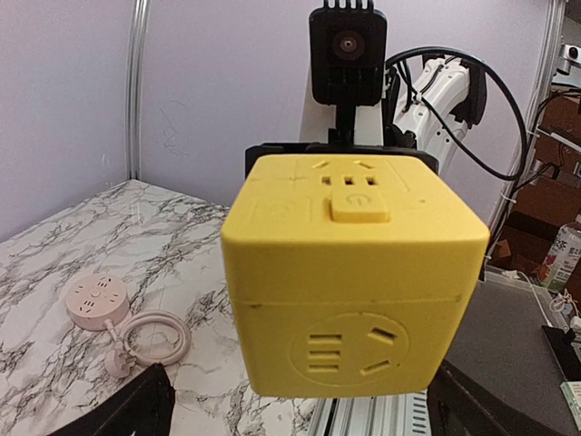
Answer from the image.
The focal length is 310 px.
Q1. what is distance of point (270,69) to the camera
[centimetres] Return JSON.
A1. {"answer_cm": 65.0}

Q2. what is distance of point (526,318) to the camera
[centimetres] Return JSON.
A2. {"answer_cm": 52.0}

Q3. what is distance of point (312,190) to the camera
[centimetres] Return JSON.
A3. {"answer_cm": 7.9}

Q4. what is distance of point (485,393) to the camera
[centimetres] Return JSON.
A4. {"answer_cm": 6.5}

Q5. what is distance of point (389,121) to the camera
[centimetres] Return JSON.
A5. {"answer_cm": 25.3}

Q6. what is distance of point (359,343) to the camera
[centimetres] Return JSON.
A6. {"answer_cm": 7.2}

